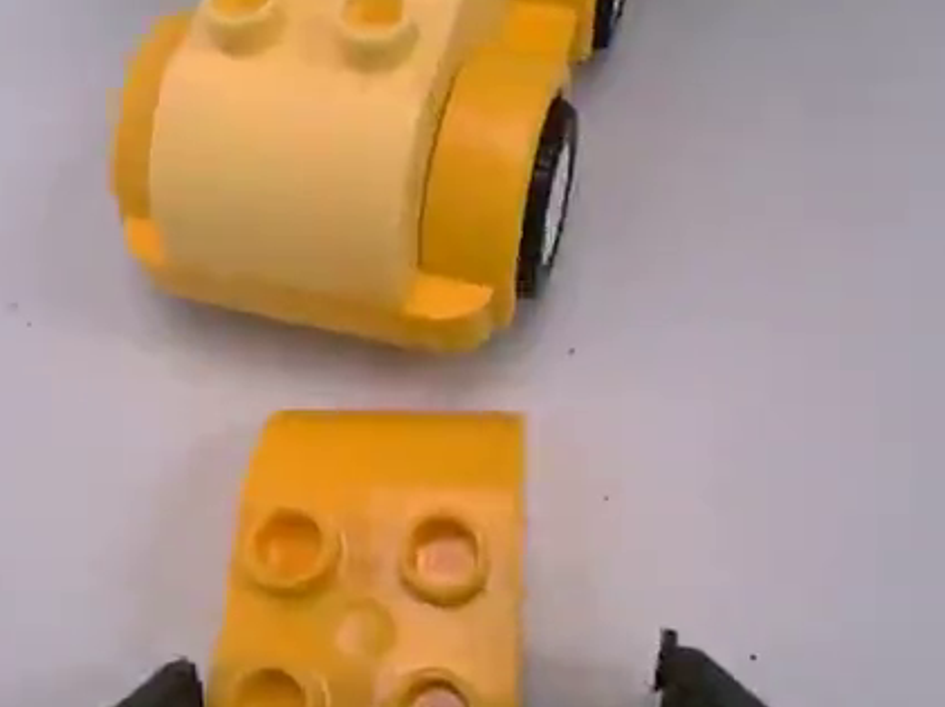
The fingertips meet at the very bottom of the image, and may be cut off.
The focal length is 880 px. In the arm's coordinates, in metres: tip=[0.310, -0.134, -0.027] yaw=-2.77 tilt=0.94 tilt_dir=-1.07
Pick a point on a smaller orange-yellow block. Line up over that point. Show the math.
Smaller orange-yellow block: pixel (364, 631)
Going straight down, the gripper lands at: (434, 701)
Offset right in the picture ~ -0.006 m
Offset up in the picture ~ 0.007 m
Picture right, in the arm's axes = (cos(yaw), sin(yaw)) = (cos(-2.77), sin(-2.77)) = (-0.932, -0.363)
Picture up, in the arm's axes = (-sin(yaw), cos(yaw)) = (0.363, -0.932)
Move = offset right * picture right + offset up * picture up = -0.006 * (-0.932, -0.363) + 0.007 * (0.363, -0.932) = (0.008, -0.004) m
Goal = tip + move = (0.310, -0.134) + (0.008, -0.004) = (0.318, -0.138) m
Length of the move = sqrt(0.008**2 + (-0.004)**2) = 0.009 m
Lined up before the move (within 0.02 m)? 0.009 < 0.02, so yes
